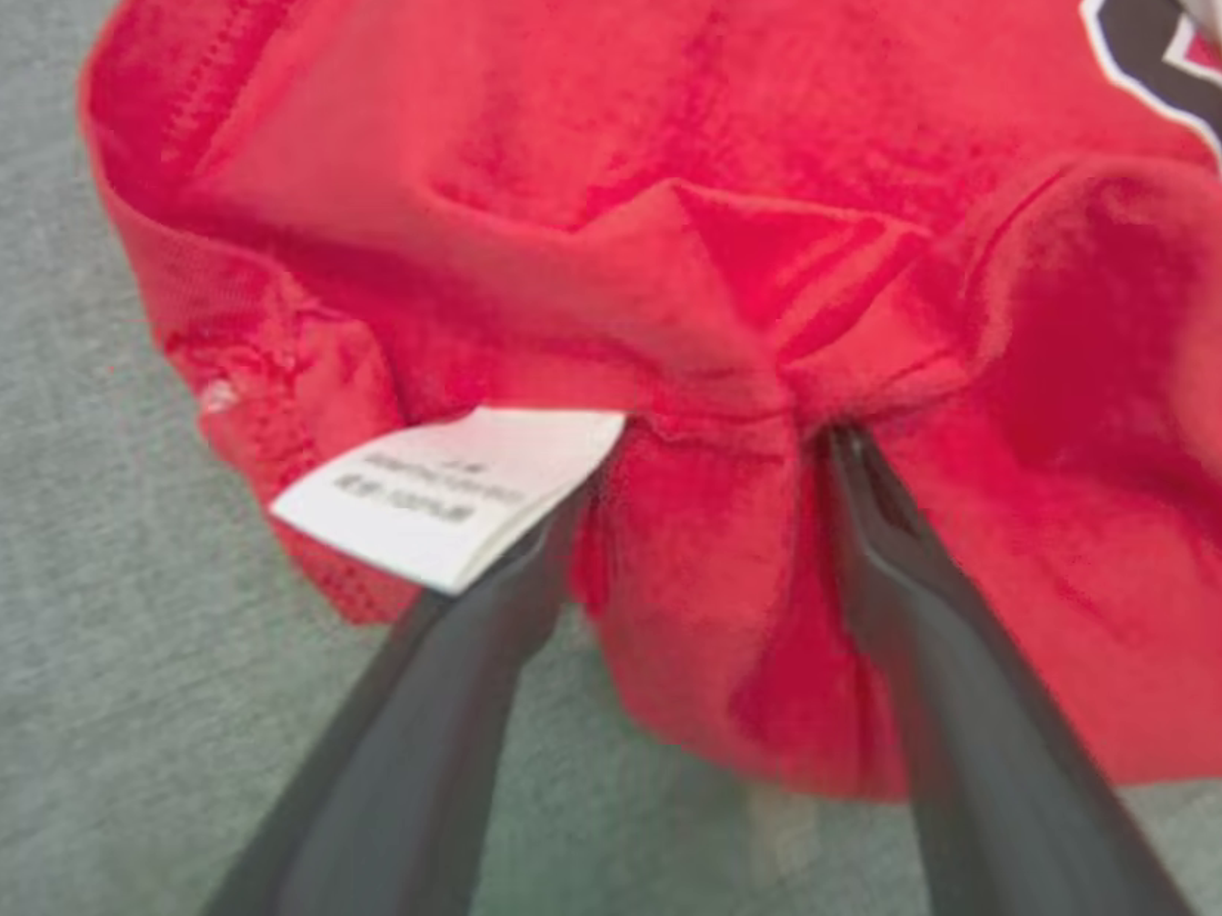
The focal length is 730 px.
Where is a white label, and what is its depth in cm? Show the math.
Location: (435, 494)
Opposite edges: (343, 552), (620, 413)
Apparent size = √((620 - 343)² + (552 - 413)²) = 310 px
Physical size ≈ 3.7 cm
Depth = focal length × physical size / apparent size = 730 × 3.7 / 310 = 8.7 cm
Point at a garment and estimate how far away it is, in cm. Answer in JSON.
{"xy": [749, 169], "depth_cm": 10.4}
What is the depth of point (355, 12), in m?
0.099
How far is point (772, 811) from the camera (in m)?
0.096
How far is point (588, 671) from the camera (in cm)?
9.7
